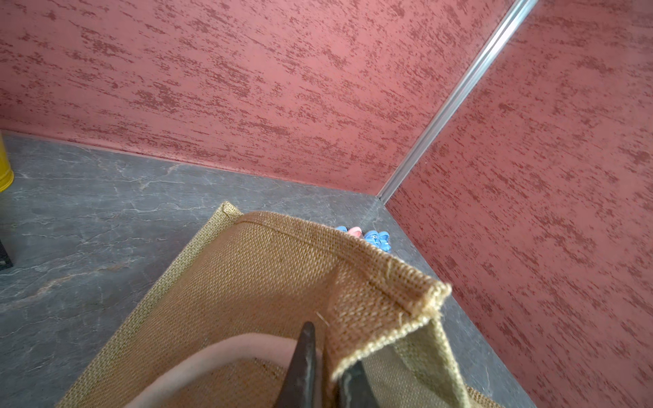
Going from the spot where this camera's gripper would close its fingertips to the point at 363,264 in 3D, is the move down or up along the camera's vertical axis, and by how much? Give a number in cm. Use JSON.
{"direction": "up", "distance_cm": 2.6}

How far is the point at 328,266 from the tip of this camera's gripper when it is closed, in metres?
0.030

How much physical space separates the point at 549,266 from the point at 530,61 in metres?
0.505

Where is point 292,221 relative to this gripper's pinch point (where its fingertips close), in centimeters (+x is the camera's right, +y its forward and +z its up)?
(-1.8, 4.5, 4.0)

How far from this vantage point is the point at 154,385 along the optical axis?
107 millimetres

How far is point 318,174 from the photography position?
0.742m

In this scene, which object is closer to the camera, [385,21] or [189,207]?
[189,207]

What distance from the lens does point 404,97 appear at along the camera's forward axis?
67.9 centimetres

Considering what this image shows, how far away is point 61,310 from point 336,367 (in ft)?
1.175

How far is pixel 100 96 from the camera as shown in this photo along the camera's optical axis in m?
0.409

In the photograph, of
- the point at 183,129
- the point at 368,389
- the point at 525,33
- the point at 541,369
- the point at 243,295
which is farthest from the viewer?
the point at 525,33

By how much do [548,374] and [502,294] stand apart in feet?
0.570

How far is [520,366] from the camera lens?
57.9 centimetres

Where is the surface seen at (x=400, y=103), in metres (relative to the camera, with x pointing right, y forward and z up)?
(0.230, 0.688, 0.279)

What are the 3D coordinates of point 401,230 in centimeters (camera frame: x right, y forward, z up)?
(26.7, 79.5, -8.9)

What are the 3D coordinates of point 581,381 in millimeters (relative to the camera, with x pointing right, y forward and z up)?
(562, 500, -365)

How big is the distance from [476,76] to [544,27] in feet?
0.539

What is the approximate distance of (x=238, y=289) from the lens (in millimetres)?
136

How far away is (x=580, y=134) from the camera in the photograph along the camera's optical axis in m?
0.532

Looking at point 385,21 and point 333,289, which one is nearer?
point 333,289

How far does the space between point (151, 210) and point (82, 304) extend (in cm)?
16.2

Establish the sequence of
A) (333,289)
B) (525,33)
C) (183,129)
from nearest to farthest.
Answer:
(333,289) → (183,129) → (525,33)

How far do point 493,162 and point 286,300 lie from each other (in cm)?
76.5

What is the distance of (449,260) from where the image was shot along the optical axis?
0.739 m

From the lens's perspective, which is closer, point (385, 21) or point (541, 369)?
point (385, 21)

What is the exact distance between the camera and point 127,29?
368 millimetres

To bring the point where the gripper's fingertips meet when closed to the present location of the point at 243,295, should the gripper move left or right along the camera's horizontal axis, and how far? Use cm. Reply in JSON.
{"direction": "left", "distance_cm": 4.6}
